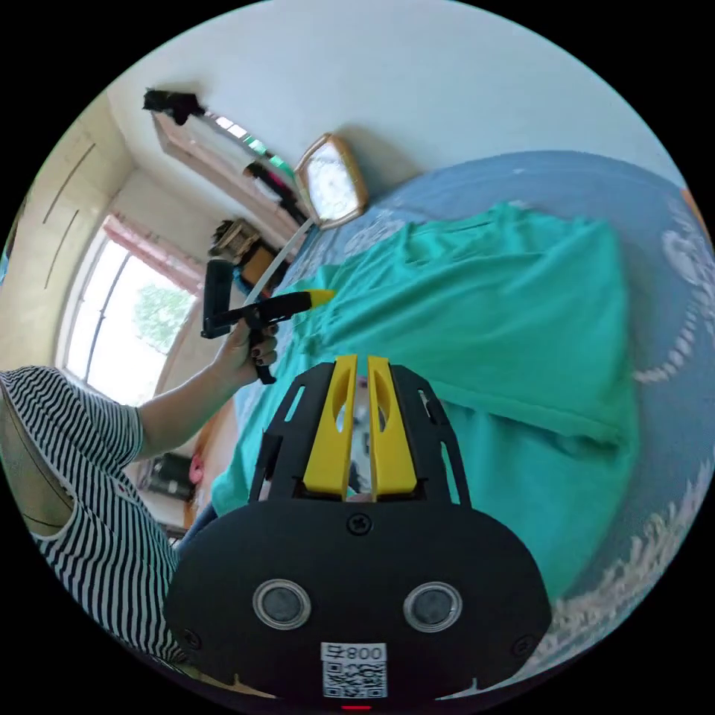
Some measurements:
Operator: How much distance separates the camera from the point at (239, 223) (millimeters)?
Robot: 2303 mm
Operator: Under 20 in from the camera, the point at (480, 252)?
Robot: yes
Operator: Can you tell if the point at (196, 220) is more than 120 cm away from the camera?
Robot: yes
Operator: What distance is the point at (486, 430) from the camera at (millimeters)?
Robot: 220 mm
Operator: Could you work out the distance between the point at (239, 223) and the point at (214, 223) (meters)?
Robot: 1.029 m
